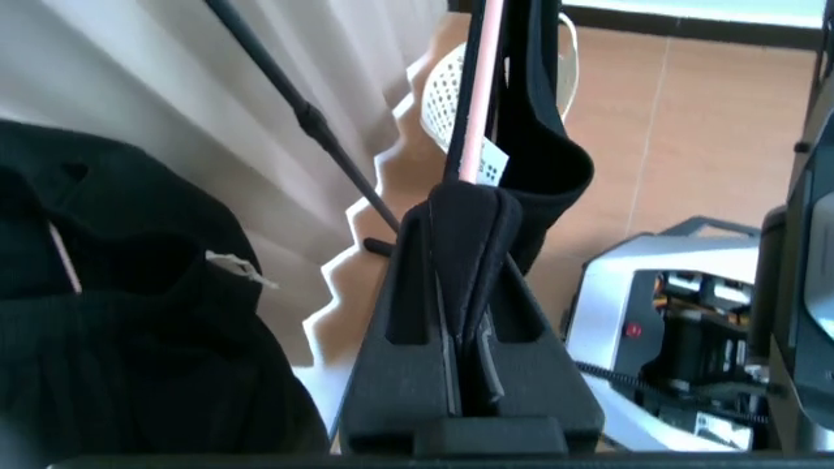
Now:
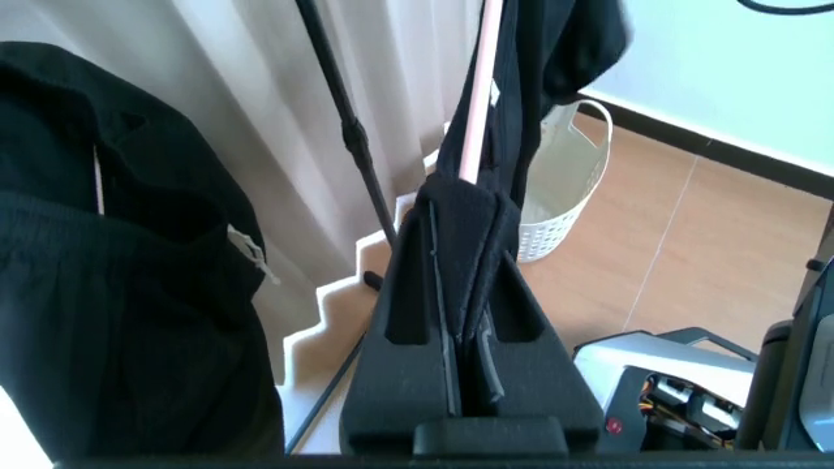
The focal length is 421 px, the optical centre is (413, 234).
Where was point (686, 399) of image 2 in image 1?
[697, 287]
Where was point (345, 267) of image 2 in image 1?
[342, 240]
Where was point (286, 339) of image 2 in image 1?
[304, 322]
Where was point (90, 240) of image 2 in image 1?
[64, 321]
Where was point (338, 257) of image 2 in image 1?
[332, 233]
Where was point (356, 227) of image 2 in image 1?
[341, 198]
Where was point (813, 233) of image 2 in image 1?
[801, 93]
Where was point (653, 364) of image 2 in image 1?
[661, 262]
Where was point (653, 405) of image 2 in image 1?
[667, 300]
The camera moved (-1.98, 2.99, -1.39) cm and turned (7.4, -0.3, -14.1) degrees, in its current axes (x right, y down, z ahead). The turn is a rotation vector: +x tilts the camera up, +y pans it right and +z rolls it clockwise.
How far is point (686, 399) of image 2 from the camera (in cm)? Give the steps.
Match in image 1: (697, 287)
Lens distortion: small
Without the rotation = (697, 287) rotated by (-7.4, 0.3, 14.1) degrees = (681, 415)
Disparity in y = 415 - 399 = 16 px
Pixels from centre = 415 - 234 = 181 px
Depth = (focal length * move down - pixels from centre * move ahead) / disparity = (421 * 2.99 - 181 * (-1.39)) / 16 = (1258.79 - (-251.59)) / 16 = 1510.38 / 16 = 94.4 cm
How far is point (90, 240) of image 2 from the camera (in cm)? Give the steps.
Match in image 1: (64, 321)
Lens distortion: small
Without the rotation = (64, 321) rotated by (-7.4, 0.3, 14.1) degrees = (43, 288)
Disparity in y = 288 - 240 = 48 px
Pixels from centre = 288 - 234 = 54 px
Depth = (focal length * move down - pixels from centre * move ahead) / disparity = (421 * 2.99 - 54 * (-1.39)) / 48 = (1258.79 - (-75.06)) / 48 = 1333.85 / 48 = 27.8 cm
